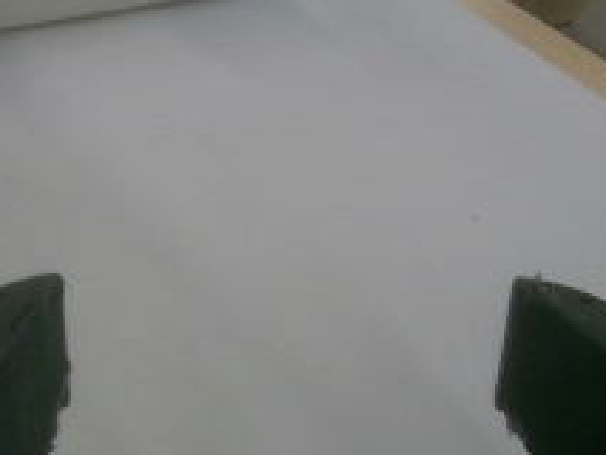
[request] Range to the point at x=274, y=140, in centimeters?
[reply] 30.5
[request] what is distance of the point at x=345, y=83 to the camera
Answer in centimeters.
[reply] 35.4
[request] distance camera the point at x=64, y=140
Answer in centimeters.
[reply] 26.9
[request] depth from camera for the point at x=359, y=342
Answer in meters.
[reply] 0.234
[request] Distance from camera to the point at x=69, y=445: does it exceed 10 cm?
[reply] yep
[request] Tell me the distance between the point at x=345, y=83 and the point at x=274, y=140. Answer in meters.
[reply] 0.072
